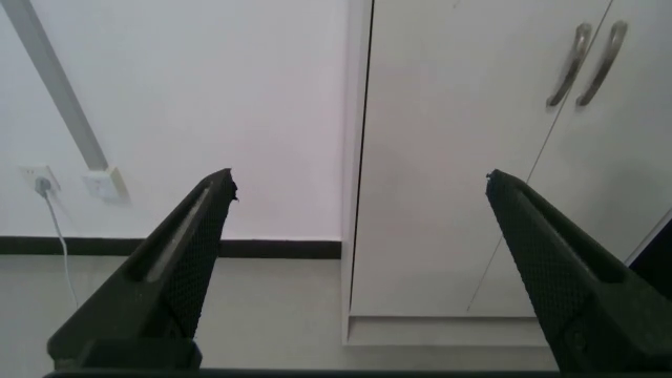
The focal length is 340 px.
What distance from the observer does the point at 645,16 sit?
1.107 feet

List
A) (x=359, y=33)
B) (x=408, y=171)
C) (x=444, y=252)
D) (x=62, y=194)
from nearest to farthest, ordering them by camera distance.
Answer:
(x=359, y=33)
(x=408, y=171)
(x=444, y=252)
(x=62, y=194)

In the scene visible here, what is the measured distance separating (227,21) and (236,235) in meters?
0.49

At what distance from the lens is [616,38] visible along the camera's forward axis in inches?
13.44

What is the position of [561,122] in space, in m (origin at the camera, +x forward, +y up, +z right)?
(0.405, 0.085, 0.275)

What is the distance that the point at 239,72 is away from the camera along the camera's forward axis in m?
0.62

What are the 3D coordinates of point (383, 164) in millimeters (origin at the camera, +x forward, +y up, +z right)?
(436, 36, 65)

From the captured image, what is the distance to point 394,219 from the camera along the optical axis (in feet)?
1.64

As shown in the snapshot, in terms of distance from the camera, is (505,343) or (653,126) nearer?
(653,126)

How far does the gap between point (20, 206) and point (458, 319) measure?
106.0 cm

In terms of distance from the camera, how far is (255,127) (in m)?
0.68

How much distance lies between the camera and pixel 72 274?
0.85 meters

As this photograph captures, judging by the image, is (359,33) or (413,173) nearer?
(359,33)

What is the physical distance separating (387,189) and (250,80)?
1.130ft

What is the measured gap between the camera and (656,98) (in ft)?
1.28

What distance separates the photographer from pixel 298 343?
752 mm

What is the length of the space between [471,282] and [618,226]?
240 mm

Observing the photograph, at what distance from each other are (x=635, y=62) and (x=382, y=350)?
0.66m

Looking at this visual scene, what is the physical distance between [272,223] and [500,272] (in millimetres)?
511

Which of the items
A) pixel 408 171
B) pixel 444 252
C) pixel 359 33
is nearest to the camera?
pixel 359 33

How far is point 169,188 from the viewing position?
76.7cm

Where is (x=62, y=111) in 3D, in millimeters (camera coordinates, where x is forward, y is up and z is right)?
(636, 153, -510)

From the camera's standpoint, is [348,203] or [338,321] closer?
[348,203]
